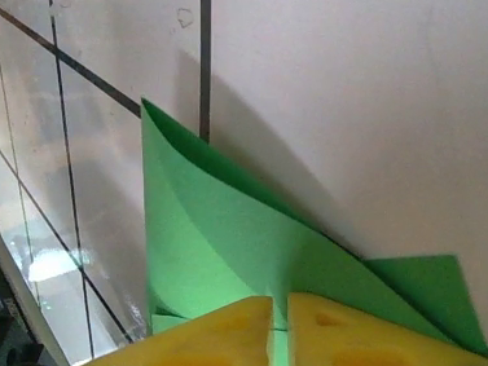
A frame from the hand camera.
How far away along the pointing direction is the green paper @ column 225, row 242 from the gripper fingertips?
1.4cm
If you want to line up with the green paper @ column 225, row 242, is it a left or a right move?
left
